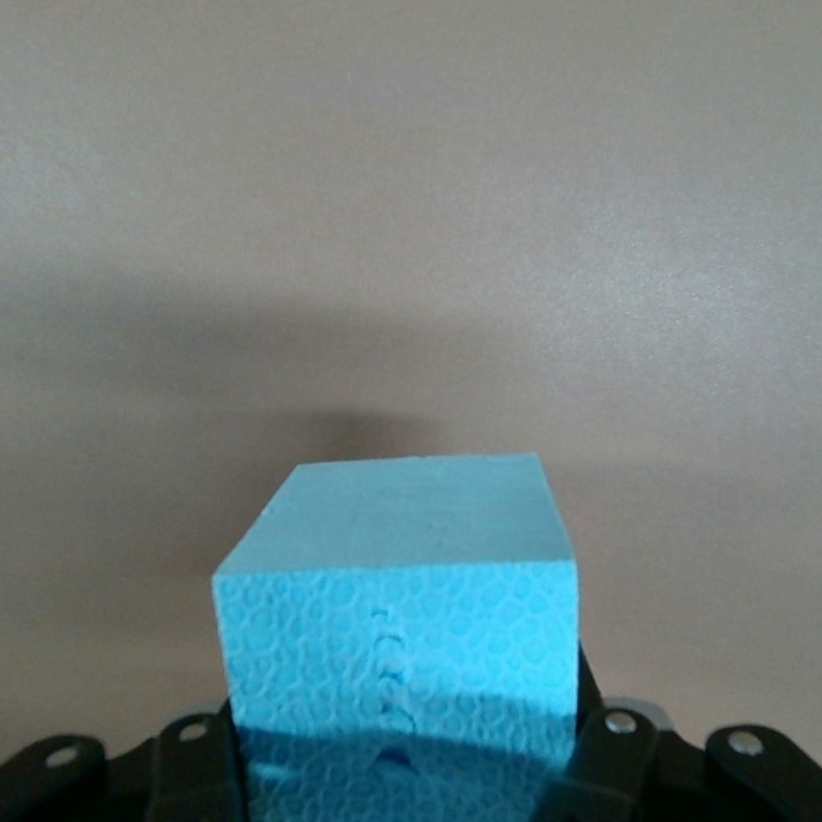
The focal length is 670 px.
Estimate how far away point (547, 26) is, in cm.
23.0
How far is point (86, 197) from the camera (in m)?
0.24
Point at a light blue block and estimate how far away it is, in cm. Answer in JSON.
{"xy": [398, 598], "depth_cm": 10.6}
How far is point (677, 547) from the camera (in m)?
0.26
